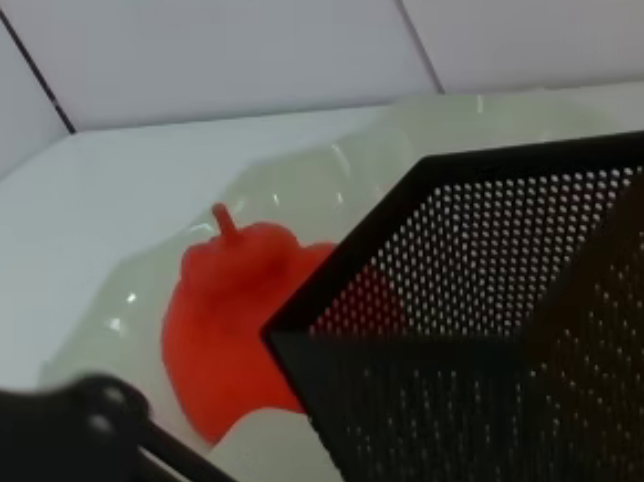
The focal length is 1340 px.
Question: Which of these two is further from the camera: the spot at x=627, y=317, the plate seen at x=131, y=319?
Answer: the plate seen at x=131, y=319

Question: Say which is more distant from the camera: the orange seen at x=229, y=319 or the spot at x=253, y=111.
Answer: the spot at x=253, y=111

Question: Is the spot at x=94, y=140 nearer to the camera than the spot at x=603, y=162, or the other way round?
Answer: the spot at x=603, y=162

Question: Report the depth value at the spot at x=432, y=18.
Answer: 676 mm

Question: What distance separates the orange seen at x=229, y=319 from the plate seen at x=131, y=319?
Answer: 75 mm

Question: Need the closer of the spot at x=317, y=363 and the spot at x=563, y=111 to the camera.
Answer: the spot at x=317, y=363

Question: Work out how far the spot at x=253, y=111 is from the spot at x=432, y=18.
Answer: 189 mm

